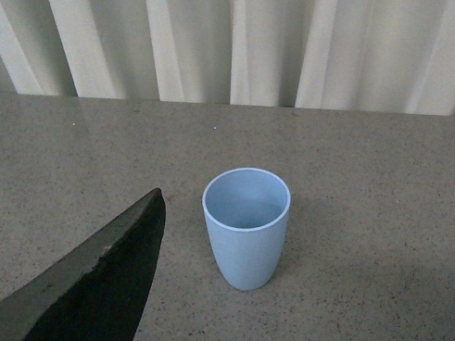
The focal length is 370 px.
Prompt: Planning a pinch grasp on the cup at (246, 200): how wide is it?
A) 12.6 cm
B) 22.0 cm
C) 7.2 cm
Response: C) 7.2 cm

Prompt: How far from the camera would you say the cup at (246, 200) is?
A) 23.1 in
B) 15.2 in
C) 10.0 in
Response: B) 15.2 in

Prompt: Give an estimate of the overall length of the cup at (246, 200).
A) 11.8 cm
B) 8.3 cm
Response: A) 11.8 cm

